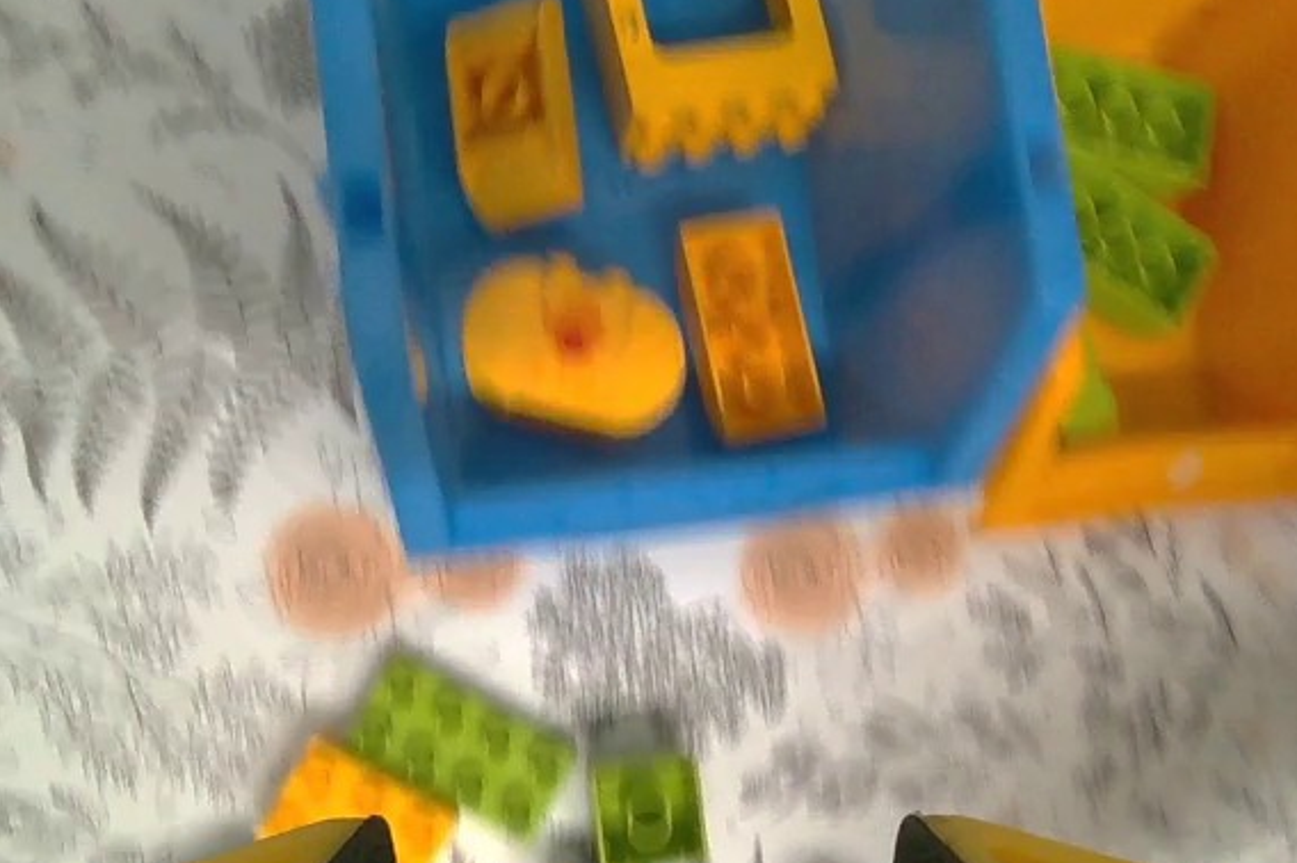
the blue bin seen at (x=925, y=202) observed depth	22.5 centimeters
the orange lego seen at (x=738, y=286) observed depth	27.2 centimeters
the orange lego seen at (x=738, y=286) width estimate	3.5 centimeters
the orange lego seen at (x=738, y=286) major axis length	6.8 centimeters
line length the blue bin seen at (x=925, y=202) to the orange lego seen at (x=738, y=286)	6.3 centimeters
